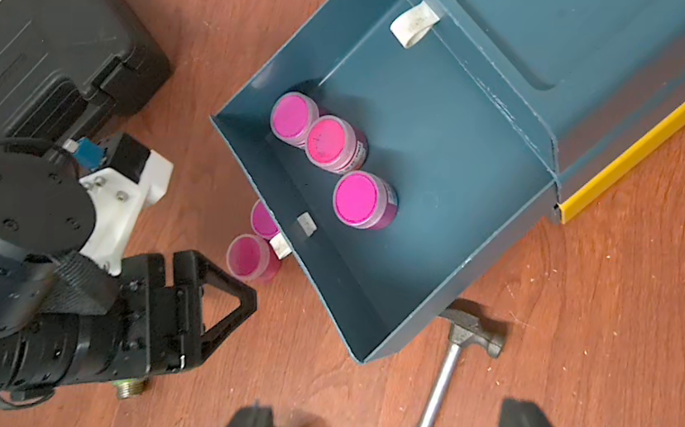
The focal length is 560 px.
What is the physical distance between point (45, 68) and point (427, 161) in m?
0.39

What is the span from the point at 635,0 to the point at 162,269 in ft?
1.03

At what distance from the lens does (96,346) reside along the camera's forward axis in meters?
0.35

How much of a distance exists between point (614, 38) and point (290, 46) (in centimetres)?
24.1

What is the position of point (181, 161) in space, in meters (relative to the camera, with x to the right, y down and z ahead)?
(-0.149, -0.050, 0.535)

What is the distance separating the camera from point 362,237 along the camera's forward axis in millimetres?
401

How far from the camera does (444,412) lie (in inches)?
16.29

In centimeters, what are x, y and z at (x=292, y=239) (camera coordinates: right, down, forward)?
(-3.1, 1.2, 36.3)

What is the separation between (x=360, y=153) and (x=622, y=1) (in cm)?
22.7

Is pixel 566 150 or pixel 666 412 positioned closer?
pixel 566 150

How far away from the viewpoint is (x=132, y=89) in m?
0.55

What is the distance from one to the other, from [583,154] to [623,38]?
6.4cm

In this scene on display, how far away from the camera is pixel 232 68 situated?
53.1cm

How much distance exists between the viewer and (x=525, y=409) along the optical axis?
94 mm

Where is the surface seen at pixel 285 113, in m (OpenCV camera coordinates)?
(-0.042, -0.071, 0.411)

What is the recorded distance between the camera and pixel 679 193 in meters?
0.37

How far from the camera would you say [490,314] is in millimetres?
410

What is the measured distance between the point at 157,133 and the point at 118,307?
0.23 m

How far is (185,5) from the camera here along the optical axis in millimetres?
566
